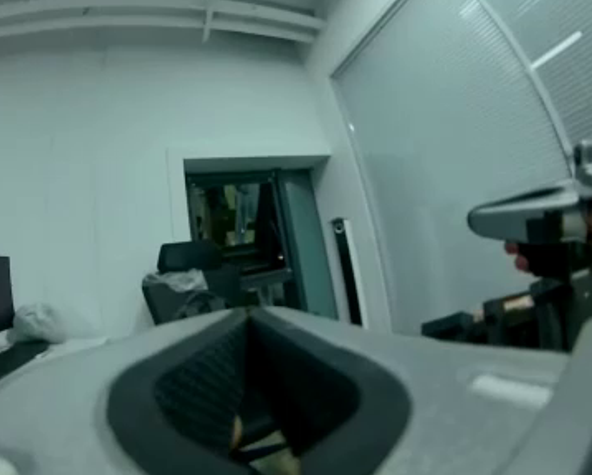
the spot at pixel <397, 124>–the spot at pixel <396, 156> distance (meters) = 0.19
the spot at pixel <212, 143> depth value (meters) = 1.51
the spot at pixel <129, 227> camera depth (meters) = 1.25
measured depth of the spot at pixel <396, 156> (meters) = 1.52
